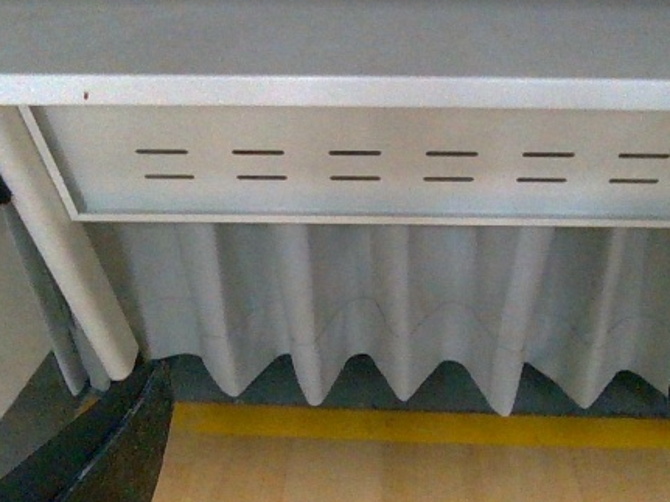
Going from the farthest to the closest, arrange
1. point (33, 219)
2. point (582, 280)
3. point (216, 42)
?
point (582, 280) > point (33, 219) > point (216, 42)

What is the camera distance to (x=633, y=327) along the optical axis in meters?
0.762

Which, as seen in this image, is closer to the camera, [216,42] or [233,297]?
[216,42]

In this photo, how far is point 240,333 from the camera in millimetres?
766

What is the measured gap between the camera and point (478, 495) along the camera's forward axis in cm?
73.5

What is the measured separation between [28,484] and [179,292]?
712mm

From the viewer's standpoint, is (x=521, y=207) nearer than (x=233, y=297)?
Yes

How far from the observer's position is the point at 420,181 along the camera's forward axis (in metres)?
0.554

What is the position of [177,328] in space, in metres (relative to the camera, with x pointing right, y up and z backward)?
(-0.197, -0.097, -0.791)

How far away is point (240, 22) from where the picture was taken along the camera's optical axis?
459 millimetres

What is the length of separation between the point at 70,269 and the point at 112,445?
558mm

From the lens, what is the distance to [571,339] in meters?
0.772

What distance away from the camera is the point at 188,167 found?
1.821ft

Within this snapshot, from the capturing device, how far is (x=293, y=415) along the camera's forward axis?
0.846 m

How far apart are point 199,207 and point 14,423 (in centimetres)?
35.1

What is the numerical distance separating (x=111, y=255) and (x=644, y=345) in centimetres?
65.5

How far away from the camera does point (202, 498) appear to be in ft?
2.433

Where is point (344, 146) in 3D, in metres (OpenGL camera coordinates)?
(0.008, 0.090, -0.535)

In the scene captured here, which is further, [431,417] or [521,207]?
[431,417]

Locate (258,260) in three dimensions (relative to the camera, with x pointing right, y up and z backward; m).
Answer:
(-0.090, -0.011, -0.740)

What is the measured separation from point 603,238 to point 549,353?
18.9 cm

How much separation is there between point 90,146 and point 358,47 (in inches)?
9.84

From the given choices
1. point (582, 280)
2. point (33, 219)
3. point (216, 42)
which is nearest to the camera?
point (216, 42)
